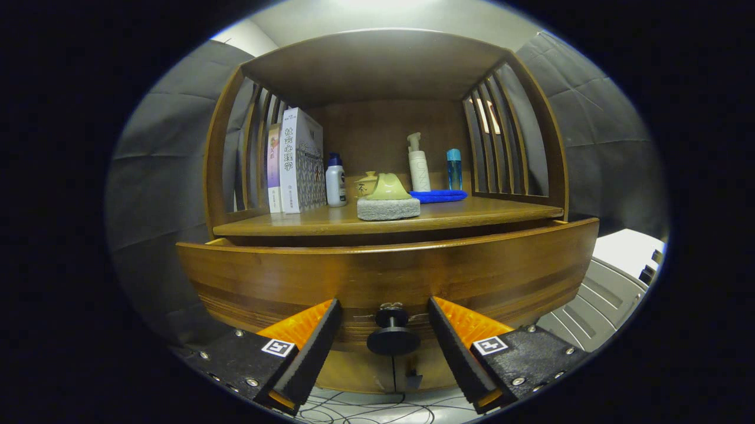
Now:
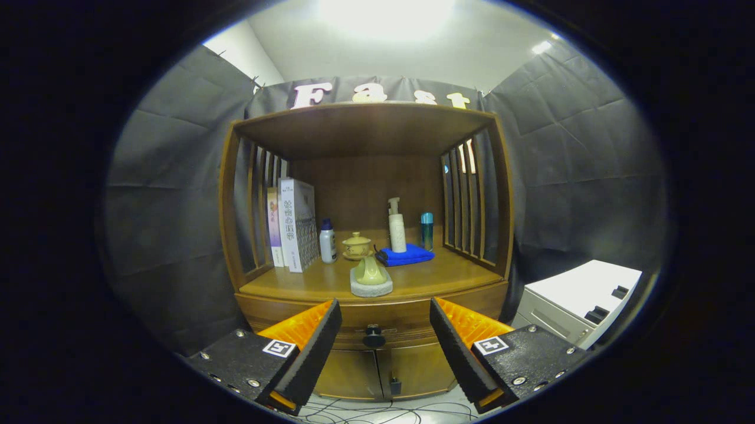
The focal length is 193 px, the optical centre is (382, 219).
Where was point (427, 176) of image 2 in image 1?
[450, 120]
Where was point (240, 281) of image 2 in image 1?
[218, 220]
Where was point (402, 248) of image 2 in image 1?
[426, 189]
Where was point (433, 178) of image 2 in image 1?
[456, 123]
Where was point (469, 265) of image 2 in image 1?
[512, 203]
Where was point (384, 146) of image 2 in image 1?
[400, 84]
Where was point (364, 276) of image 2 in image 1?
[376, 190]
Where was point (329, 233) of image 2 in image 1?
[337, 169]
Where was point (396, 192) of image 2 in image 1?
[416, 131]
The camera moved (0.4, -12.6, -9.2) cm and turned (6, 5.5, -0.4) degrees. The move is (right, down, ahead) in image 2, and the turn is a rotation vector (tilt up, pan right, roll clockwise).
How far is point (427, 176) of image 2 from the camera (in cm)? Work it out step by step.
In image 1: (450, 120)
Lens distortion: too large to triangulate
Estimated depth ≈ 64.6 cm
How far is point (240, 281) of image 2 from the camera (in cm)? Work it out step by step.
In image 1: (218, 220)
Lens distortion: too large to triangulate
Estimated depth ≈ 29.3 cm
